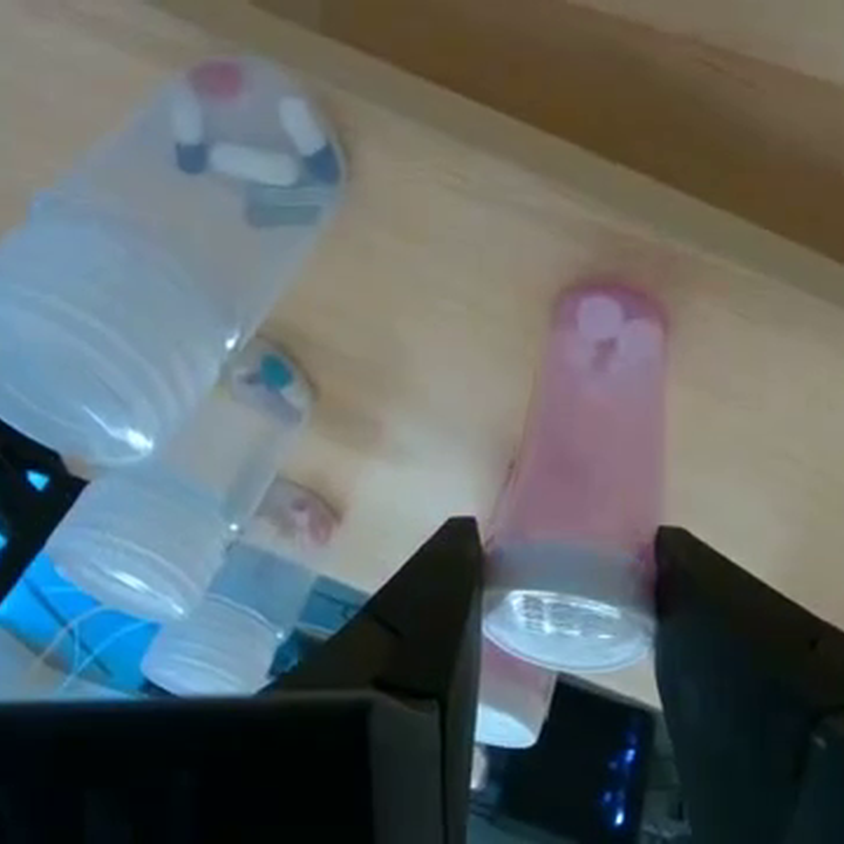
Set the gripper width for the pink bottle at (x=568, y=601): how wide is it? Give it in centimetres.
My estimate is 2.2 centimeters.

Can you tell how far the pink bottle at (x=568, y=601) is from the camera? Give it in centimetres.
The pink bottle at (x=568, y=601) sits about 9.3 centimeters away.

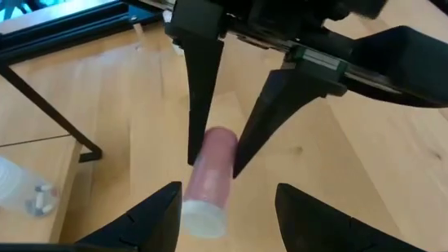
Can you tell how far the pink bottle is from the camera? Give it in centimetres.
The pink bottle sits about 12.6 centimeters away.

